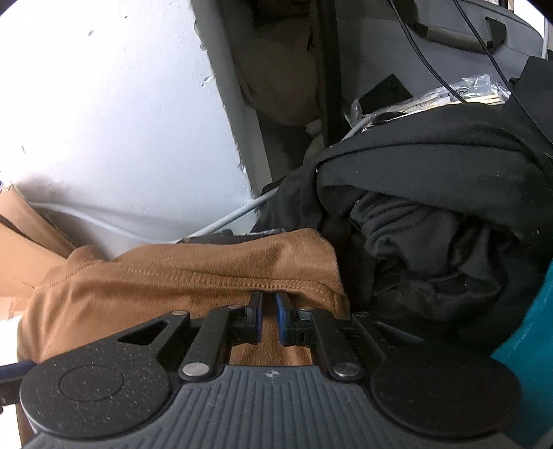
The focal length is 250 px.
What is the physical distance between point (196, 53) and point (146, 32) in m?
0.039

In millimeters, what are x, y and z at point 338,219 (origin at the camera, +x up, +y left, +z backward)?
(8, -45, -170)

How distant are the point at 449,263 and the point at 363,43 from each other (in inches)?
12.18

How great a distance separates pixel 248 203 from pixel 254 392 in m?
0.203

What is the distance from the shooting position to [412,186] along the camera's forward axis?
0.382 feet

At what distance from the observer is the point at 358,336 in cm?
8.2

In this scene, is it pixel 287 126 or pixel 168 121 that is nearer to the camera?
pixel 168 121

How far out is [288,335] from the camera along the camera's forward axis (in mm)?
91

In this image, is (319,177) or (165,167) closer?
(319,177)

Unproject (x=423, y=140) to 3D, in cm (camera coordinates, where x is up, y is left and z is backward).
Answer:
(4.8, -7.9, -11.2)

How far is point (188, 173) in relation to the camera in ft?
0.673

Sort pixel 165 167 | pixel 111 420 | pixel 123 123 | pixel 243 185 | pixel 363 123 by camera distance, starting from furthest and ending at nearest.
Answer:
pixel 363 123 → pixel 243 185 → pixel 165 167 → pixel 123 123 → pixel 111 420

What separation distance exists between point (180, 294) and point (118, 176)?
12.7cm

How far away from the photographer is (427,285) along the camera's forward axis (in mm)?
125

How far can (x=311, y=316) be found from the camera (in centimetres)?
9.2

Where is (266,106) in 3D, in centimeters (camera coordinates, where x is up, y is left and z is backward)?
(21.2, 1.0, -40.1)

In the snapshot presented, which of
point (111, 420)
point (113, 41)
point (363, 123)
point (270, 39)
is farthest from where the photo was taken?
point (270, 39)

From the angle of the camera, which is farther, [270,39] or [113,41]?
[270,39]

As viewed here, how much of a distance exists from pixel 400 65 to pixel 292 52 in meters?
0.171

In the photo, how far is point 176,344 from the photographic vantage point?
0.074m

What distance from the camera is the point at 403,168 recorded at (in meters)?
0.120

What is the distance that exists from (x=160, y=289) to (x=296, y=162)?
0.347 meters

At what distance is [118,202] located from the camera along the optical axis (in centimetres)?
21.0
